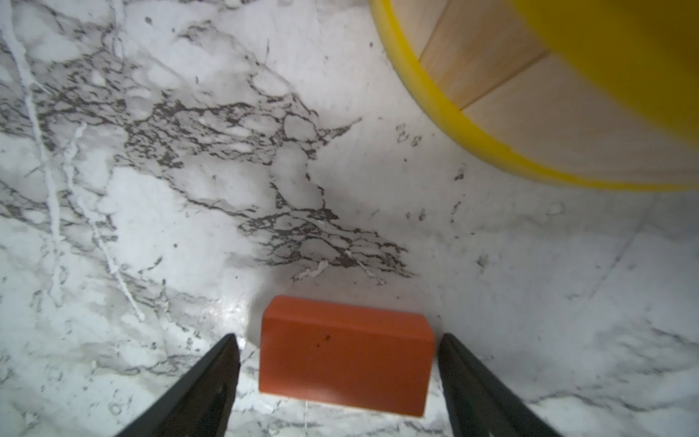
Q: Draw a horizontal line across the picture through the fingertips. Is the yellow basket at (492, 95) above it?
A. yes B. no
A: A
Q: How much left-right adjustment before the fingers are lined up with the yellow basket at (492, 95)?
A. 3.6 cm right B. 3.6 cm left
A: A
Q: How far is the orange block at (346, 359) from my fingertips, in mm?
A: 11 mm
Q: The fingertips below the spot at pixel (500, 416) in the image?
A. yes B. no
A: B
